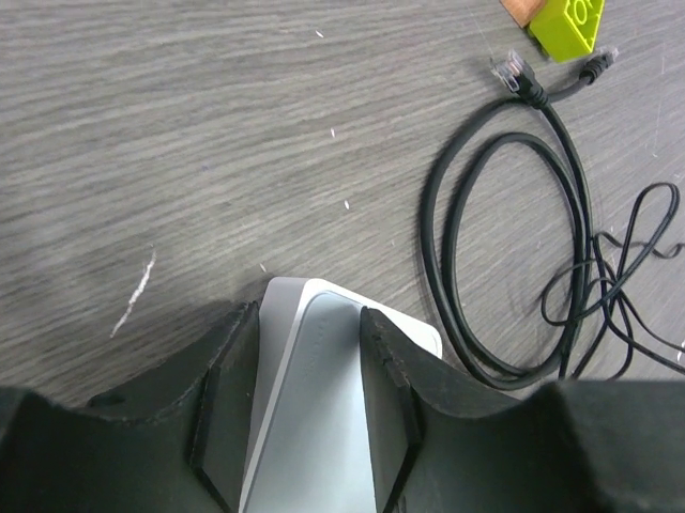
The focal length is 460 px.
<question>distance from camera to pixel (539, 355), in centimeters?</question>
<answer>26.3</answer>
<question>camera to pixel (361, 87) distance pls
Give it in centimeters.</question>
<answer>18.2</answer>
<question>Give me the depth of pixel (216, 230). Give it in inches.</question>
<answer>5.6</answer>
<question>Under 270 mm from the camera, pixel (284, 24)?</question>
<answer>yes</answer>
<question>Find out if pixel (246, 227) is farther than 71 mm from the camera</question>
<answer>yes</answer>
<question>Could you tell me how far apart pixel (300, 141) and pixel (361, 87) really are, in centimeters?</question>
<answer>3.9</answer>
